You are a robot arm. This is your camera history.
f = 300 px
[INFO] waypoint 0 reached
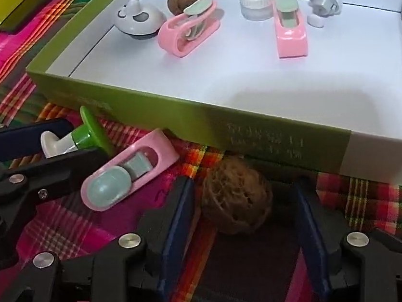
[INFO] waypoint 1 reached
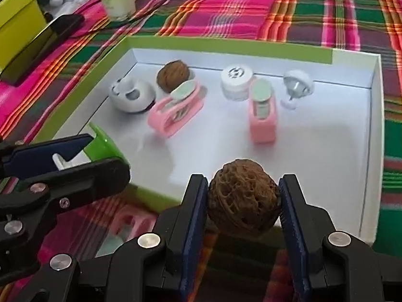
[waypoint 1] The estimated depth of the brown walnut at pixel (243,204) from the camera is 0.102 metres.
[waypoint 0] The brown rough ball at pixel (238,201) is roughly 0.030 metres across.
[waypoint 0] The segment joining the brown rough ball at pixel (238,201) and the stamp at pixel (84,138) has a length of 0.082 metres.
